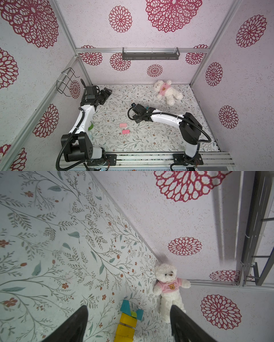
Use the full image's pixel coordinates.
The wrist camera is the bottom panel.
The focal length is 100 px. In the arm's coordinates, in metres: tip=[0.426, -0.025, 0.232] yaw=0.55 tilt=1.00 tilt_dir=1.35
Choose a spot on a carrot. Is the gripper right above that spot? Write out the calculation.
Carrot: at (127, 326)
Where the gripper would land: (64, 288)
Offset right in the picture: about 0.230 m
Offset up in the picture: about -0.160 m
Picture right, in the arm's axes = (cos(yaw), sin(yaw)) = (cos(0.55), sin(0.55)) = (0.853, 0.523)
Picture up, in the arm's axes = (-sin(yaw), cos(yaw)) = (-0.523, 0.853)
Move = offset right * picture right + offset up * picture up = 0.230 * (0.853, 0.523) + (-0.160) * (-0.523, 0.853) = (0.280, -0.016) m
Goal = tip + move = (0.426, -0.025) + (0.280, -0.016) = (0.706, -0.041) m
Distance to move = sqrt(0.280^2 + (-0.016)^2) = 0.280 m
Lined up (within 0.02 m)? 0.280 >= 0.02, so no
